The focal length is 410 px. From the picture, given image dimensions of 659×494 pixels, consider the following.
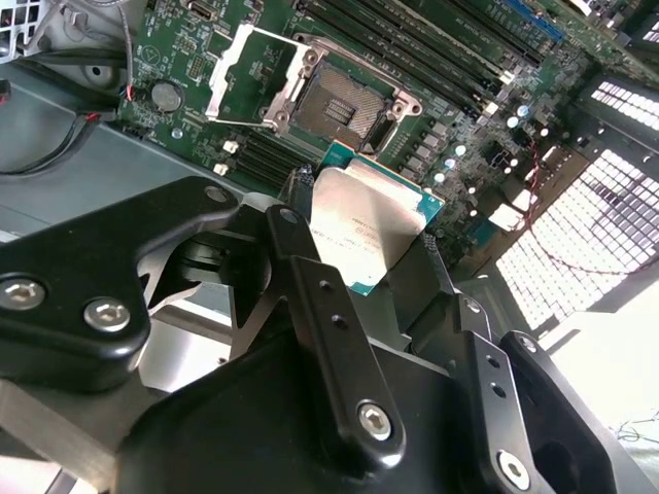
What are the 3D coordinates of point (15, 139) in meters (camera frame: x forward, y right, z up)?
(0.243, -0.188, 0.063)

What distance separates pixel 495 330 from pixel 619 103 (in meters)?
0.165

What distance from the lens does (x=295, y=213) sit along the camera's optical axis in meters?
0.118

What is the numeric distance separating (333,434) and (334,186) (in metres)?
0.096

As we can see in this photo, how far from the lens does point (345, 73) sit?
0.280 meters

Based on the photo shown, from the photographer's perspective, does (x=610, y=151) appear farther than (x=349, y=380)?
Yes

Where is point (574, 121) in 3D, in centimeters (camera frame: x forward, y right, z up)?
(29.6, 18.0, 8.9)

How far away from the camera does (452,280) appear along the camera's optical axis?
1.176 feet

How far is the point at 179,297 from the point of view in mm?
109

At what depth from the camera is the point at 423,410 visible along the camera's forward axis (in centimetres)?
8.1

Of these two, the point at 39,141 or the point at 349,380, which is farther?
the point at 39,141

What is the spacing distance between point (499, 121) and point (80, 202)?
0.935 feet

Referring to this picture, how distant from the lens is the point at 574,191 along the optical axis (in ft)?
0.929

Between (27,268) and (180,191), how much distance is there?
4.2cm

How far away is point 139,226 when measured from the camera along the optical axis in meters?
0.083

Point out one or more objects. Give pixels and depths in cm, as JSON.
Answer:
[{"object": "cpu cover", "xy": [218, 86], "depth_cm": 23.8}]

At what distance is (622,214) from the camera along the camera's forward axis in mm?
241

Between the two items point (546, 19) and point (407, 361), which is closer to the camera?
point (407, 361)
